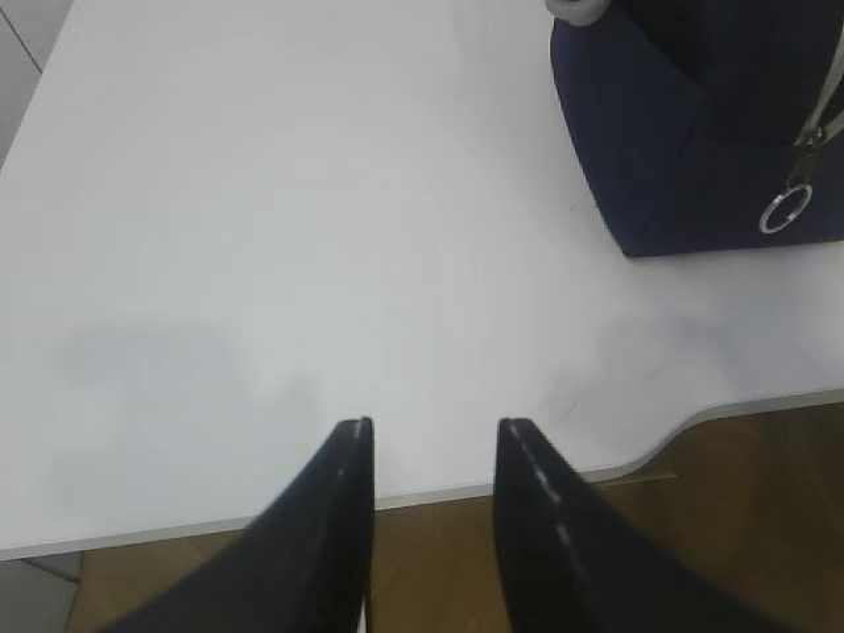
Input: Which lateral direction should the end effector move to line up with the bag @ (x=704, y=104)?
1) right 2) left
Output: 1) right
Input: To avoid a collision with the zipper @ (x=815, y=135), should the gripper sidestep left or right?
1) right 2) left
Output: 2) left
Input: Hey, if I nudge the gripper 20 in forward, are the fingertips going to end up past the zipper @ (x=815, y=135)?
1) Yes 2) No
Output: 1) Yes
